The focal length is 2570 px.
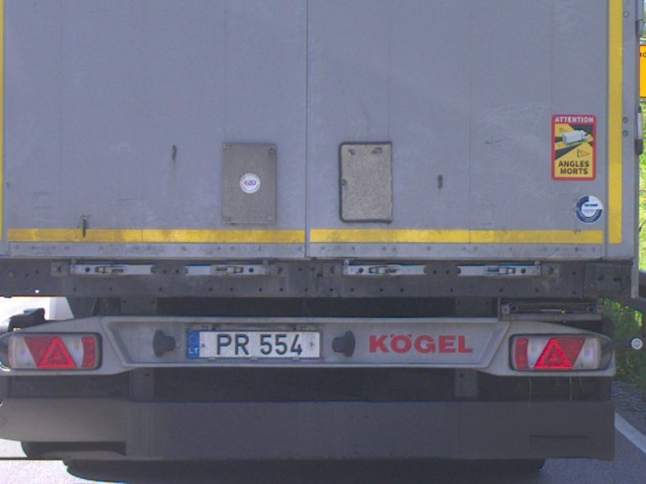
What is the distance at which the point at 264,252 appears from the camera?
9629mm

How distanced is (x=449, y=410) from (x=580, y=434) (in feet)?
3.84

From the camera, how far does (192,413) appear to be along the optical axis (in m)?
10.7

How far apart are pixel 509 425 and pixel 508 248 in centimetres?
68

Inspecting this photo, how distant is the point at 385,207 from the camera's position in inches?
388

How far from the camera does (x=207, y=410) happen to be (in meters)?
10.7

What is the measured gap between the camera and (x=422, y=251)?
9.65m

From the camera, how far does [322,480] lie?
12448mm

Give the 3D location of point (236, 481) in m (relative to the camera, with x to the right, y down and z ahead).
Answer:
(-0.42, 1.15, 12.40)

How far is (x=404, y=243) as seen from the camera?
31.6 feet

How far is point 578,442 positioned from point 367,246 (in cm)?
110

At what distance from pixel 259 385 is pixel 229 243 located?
4.54 ft

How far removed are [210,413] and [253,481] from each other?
1690mm

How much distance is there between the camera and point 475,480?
1253cm

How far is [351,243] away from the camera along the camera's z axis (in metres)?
9.64

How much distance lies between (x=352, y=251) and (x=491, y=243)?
52cm

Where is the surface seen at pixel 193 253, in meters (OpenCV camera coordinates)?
(-0.49, 0.04, 9.69)

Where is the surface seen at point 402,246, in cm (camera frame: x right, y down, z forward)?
(30, 2, 969)
